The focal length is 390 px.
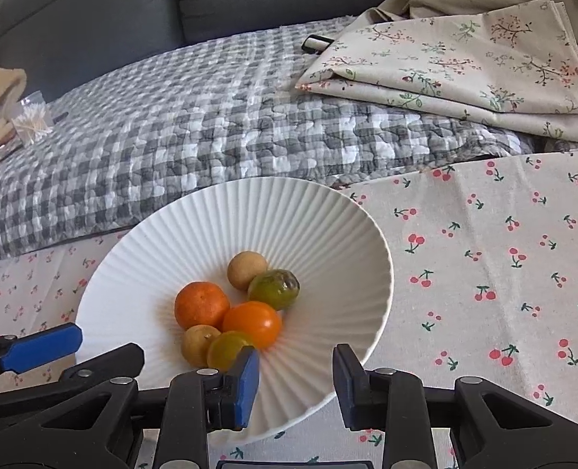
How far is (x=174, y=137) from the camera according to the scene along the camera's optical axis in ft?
1.304

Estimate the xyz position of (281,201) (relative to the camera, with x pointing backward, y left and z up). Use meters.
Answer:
(-0.307, 0.006, 0.026)

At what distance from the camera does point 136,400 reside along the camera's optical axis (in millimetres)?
83

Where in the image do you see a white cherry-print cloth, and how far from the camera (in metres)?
[560,276], 0.224 metres

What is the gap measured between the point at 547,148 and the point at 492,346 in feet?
0.702

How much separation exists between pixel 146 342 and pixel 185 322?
0.034m

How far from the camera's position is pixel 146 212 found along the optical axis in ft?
1.248

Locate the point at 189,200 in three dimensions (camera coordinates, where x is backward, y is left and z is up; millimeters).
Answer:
(-326, 84, 30)

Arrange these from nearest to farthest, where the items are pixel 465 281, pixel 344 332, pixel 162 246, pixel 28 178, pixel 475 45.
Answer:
pixel 344 332, pixel 465 281, pixel 162 246, pixel 475 45, pixel 28 178

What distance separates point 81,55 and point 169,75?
39.1 cm

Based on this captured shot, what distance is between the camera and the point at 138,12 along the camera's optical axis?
0.756m

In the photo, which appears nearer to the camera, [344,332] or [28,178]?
[344,332]

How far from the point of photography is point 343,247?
262 millimetres

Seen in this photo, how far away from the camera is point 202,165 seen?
0.376m

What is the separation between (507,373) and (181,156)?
0.341 meters

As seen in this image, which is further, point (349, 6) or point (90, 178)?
point (349, 6)

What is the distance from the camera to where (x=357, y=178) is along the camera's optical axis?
33.5 cm

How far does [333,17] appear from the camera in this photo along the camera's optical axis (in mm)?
689
